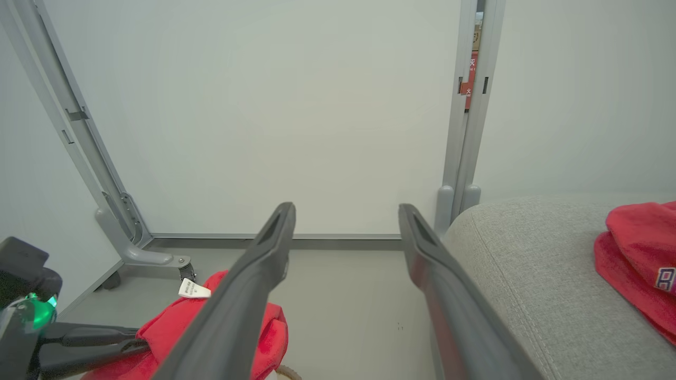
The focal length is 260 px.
Input: The seat located at (528, 275) is less than 55cm from camera, true?
Output: Yep.
Input: Which of the spot at pixel (456, 63) or the spot at pixel (93, 238) is the shorter distance from the camera?
Output: The nearer one is the spot at pixel (456, 63).
Input: I want to know how far the seat located at (528, 275) is from the spot at pixel (460, 190). Use centimetres.
Output: It comes to 43.5cm.
Input: Guess how far the spot at pixel (344, 13) is from the lens. Use centimetres.
Output: Looks like 53.4cm.
Input: Which is nearer to us in this shot, the spot at pixel (106, 340) or the spot at pixel (237, 101)?
Output: The spot at pixel (106, 340) is closer.
Input: What is the distance between the camera and the spot at pixel (548, 116)? Use centimetres.
Output: Around 57.8cm.
Input: Between the spot at pixel (548, 116) and the spot at pixel (237, 101), how far is it? Use centimetres.
Output: My estimate is 74.0cm.
